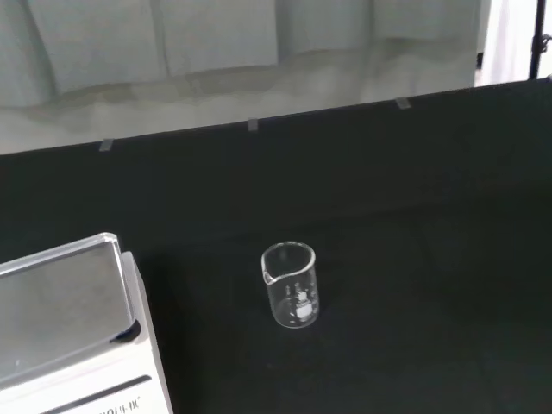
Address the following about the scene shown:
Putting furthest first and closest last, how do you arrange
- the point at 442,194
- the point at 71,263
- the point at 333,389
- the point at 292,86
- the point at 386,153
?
the point at 292,86
the point at 386,153
the point at 442,194
the point at 71,263
the point at 333,389

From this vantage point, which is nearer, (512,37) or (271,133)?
(271,133)

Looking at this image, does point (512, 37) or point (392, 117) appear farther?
point (512, 37)

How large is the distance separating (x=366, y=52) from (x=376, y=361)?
0.82 m

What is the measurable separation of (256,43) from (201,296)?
0.67 meters

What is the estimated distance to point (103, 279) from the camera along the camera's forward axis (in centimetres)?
52.9

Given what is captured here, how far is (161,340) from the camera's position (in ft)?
1.81

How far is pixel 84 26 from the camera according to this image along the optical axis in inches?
40.81

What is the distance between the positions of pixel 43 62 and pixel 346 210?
2.414ft

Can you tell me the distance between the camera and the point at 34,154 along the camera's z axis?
3.061 ft

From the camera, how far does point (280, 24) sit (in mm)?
1084

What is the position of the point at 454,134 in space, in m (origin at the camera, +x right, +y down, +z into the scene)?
(0.272, -0.113, 0.822)

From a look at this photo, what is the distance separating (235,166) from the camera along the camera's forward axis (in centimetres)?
81.9

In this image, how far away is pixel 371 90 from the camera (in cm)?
120.6

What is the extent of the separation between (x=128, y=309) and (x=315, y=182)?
354mm

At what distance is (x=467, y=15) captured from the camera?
1.14 metres

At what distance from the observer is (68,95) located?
111.5 cm

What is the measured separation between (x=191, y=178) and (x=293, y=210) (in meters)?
0.19

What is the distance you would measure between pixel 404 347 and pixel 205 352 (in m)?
0.20

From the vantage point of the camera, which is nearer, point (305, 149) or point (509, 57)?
point (305, 149)

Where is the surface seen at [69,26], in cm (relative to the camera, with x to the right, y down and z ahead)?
(-40.5, -35.4, 103.3)

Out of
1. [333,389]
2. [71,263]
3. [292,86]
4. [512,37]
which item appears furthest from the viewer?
[512,37]

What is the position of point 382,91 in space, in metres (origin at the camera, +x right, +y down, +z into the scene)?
(0.239, -0.267, 1.211)
